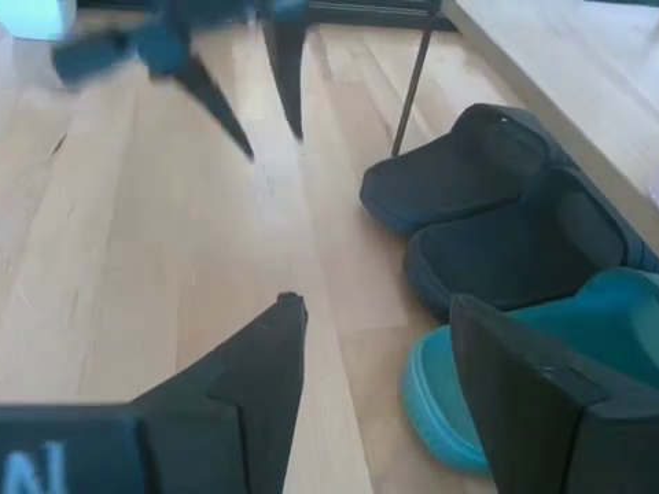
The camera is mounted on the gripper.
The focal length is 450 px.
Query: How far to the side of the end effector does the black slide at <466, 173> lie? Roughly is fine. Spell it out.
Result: three inches right
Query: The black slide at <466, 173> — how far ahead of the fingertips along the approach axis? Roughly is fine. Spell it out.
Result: ten inches
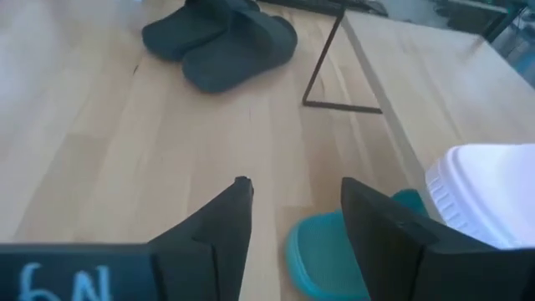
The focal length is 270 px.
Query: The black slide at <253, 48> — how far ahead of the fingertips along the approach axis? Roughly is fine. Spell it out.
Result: fourteen inches
